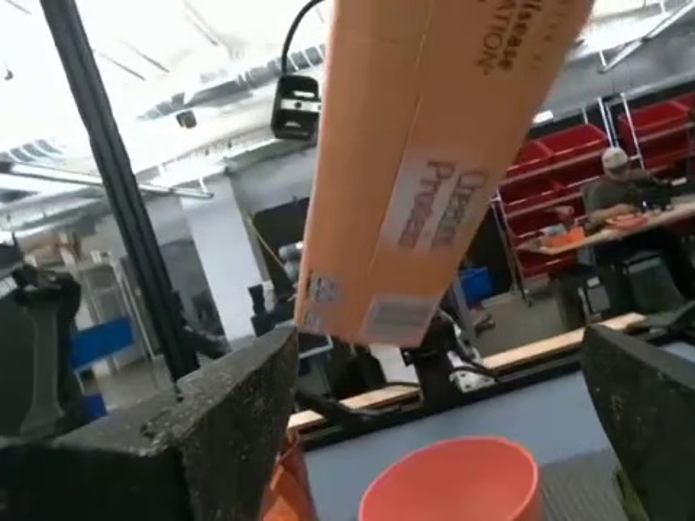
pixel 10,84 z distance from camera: 3.31 metres
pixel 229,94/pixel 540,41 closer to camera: pixel 540,41
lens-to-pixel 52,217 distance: 4.27 metres
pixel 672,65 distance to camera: 4.05 metres
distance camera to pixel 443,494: 0.43 metres
